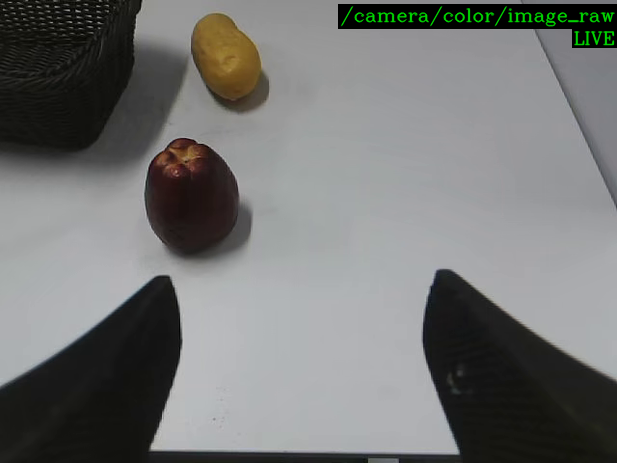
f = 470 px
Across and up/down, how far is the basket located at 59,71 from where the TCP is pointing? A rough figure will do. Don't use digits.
Left: one hundred seventy-five millimetres and up: twenty-three millimetres.

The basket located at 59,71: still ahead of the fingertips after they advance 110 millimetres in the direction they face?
Yep.

